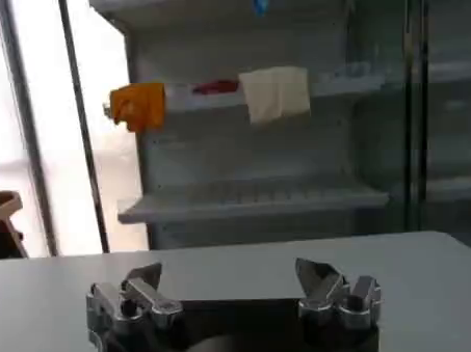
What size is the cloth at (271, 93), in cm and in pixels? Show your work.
True span ≈ 19.4 cm
Endpoints: (246, 99), (308, 86)
Apparent span = √((308 − 246)² + (99 − 86)²) = 63 px
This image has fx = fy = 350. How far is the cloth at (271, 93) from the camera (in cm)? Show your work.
Distance = focal length × true span / apparent span = 350 × 19.4 / 63 = 107.8 cm
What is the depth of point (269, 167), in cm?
149.4
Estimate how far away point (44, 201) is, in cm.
190.7
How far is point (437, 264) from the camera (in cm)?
46.9
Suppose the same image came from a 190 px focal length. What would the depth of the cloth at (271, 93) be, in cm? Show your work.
Distance = focal length × true span / apparent span = 190 × 19.4 / 63 = 58.5 cm
